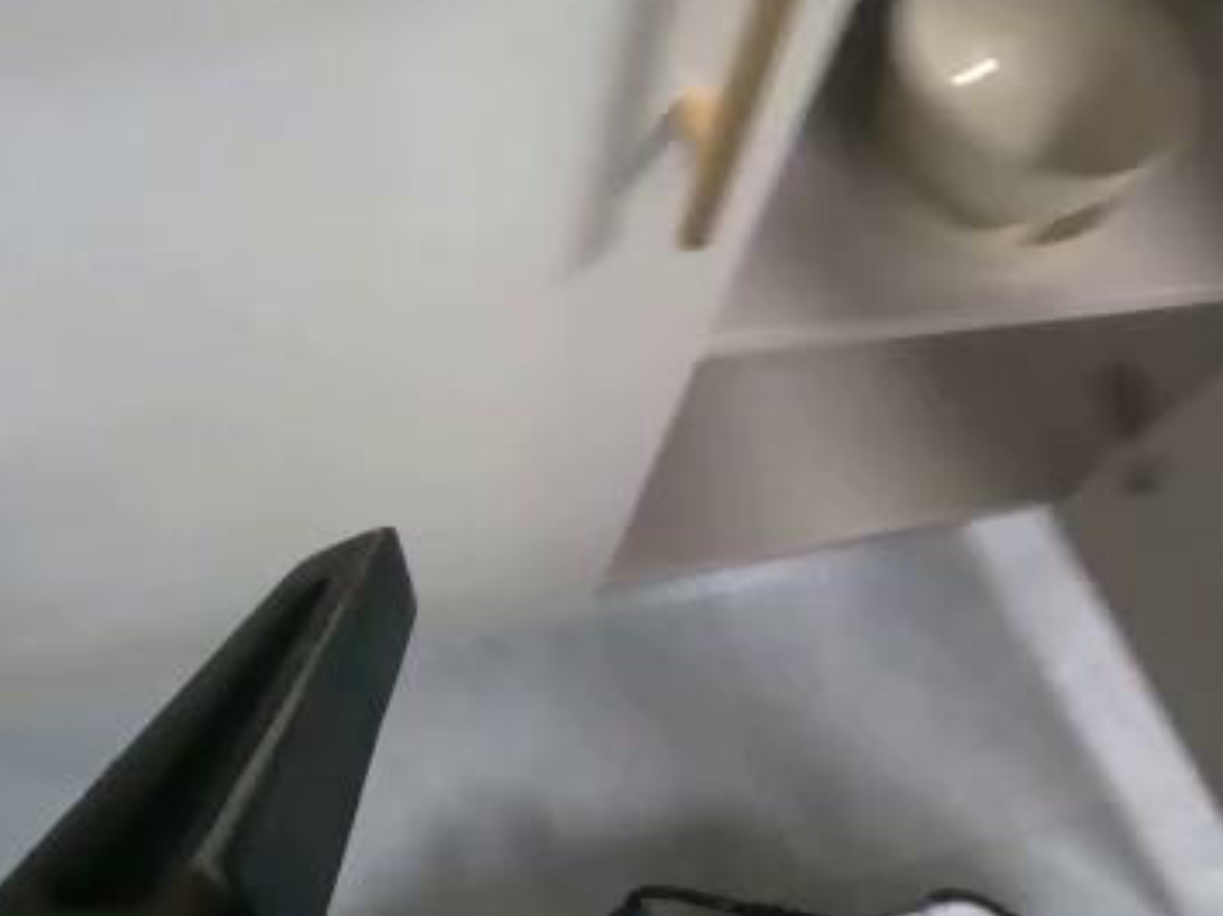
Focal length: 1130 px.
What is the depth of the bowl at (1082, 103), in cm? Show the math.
Physical size ≈ 15.8 cm
Edges: (880, 103), (1197, 103)
Size in the image = 1197 - 880 = 317 px
Depth = focal length · physical size / size in the image = 1130 · 15.8 / 317 = 56.3 cm
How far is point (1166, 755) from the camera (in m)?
0.990
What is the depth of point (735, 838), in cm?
85.7
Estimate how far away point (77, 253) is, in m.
0.309
